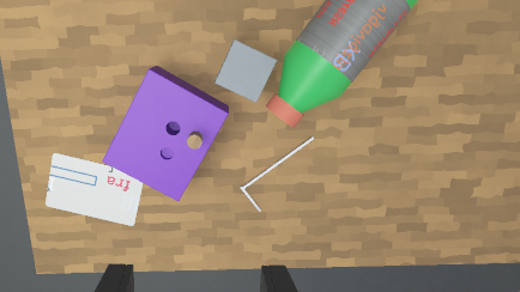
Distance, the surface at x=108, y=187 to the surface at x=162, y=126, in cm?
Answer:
10 centimeters
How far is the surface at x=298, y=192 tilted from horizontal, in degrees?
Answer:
0 deg
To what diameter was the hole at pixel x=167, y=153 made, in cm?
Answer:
1 centimeter
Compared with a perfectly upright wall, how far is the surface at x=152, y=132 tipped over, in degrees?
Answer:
90 deg
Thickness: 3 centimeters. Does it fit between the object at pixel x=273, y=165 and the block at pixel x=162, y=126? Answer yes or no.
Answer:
Yes
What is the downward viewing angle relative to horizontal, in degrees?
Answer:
76 deg
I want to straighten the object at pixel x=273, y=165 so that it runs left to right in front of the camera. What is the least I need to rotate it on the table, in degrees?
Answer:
36 deg
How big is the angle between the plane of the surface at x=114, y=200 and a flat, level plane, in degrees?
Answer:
0 deg
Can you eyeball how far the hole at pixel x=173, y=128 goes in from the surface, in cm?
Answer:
2 centimeters
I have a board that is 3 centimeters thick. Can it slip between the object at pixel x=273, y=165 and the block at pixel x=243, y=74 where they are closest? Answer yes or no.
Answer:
Yes
